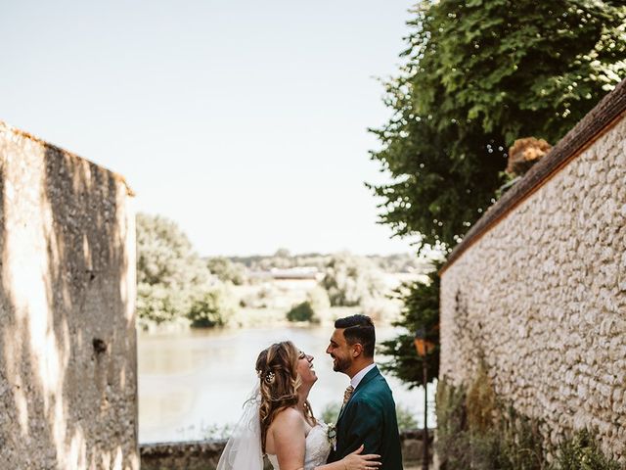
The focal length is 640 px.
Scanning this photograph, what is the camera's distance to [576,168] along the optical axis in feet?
16.3

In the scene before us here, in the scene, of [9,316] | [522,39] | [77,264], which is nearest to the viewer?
[9,316]

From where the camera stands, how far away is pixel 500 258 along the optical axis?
7.48 meters

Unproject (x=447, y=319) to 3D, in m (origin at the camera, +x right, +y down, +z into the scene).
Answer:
(2.46, 1.55, 11.76)

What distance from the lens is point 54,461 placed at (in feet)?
18.8

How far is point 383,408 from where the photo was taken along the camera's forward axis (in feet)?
10.2

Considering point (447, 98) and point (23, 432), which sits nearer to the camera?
point (23, 432)

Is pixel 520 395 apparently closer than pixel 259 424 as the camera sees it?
No

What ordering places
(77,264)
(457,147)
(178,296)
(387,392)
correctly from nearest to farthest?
(387,392) → (77,264) → (457,147) → (178,296)

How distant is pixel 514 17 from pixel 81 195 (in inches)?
293

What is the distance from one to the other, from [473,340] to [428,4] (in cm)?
737

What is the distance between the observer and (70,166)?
245 inches

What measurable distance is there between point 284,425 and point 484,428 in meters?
5.05

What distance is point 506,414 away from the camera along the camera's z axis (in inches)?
273

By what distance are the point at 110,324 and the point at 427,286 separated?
9.19 metres

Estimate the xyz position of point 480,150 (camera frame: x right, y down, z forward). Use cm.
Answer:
(340, -171, 1304)

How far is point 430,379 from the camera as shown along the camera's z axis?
1528 centimetres

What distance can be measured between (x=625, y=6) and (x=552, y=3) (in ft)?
3.53

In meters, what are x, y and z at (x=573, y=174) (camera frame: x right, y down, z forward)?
(2.04, -0.47, 5.04)

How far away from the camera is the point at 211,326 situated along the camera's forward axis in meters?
40.6

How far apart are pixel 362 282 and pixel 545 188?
34.1m

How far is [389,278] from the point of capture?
4494 cm

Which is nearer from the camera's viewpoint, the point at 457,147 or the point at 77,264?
the point at 77,264
